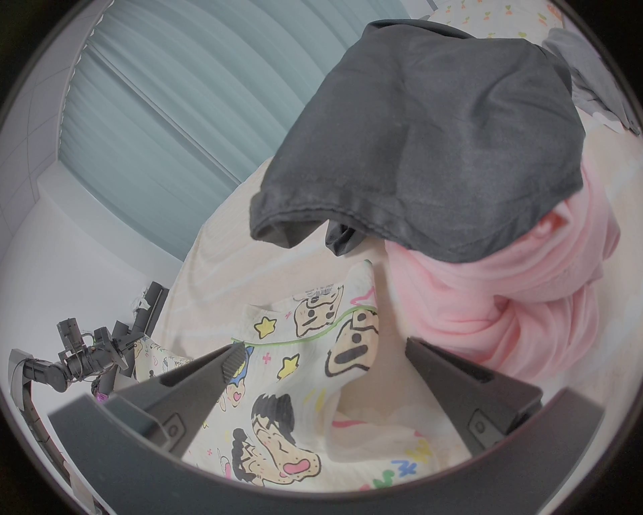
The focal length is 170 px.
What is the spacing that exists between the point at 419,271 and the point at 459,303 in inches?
0.85

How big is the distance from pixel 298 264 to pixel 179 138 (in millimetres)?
1578

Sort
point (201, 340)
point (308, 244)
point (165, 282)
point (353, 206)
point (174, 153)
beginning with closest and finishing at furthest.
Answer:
1. point (353, 206)
2. point (308, 244)
3. point (201, 340)
4. point (174, 153)
5. point (165, 282)

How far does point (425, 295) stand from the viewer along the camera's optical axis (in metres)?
0.07

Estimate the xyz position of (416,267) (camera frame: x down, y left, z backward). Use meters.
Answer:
(0.004, -0.042, -0.071)

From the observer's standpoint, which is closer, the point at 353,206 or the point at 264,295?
the point at 353,206

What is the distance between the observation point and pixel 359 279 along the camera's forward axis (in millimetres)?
109

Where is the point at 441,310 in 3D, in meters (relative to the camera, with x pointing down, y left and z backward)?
(0.022, -0.051, -0.062)

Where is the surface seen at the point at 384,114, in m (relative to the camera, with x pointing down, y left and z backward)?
(-0.050, -0.022, -0.048)

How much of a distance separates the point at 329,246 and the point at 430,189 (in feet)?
0.33

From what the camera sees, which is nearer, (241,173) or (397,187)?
(397,187)

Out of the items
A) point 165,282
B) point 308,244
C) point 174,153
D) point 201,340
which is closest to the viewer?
point 308,244

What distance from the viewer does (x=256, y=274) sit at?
0.748ft

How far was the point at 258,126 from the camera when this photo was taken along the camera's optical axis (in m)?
0.95

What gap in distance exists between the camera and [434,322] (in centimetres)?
6.4

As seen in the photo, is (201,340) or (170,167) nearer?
(201,340)

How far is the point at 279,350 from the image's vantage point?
12.6 cm

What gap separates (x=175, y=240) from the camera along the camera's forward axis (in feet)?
5.62

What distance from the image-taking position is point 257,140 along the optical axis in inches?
40.69

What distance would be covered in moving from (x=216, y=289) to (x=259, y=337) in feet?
0.69

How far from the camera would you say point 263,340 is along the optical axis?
0.465 ft

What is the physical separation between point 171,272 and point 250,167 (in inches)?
69.94

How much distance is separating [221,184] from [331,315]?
157.1 centimetres
